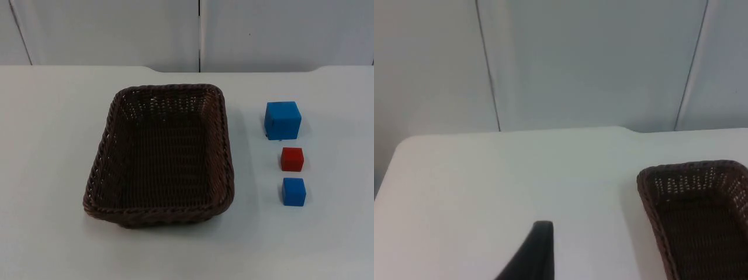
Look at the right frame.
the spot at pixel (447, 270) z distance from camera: 54.8 centimetres
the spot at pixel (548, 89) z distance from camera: 71.9 centimetres
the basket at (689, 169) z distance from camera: 62.2 centimetres
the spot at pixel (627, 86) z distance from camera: 73.2 centimetres
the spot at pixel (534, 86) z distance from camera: 71.1 centimetres
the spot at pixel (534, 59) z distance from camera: 67.0 centimetres
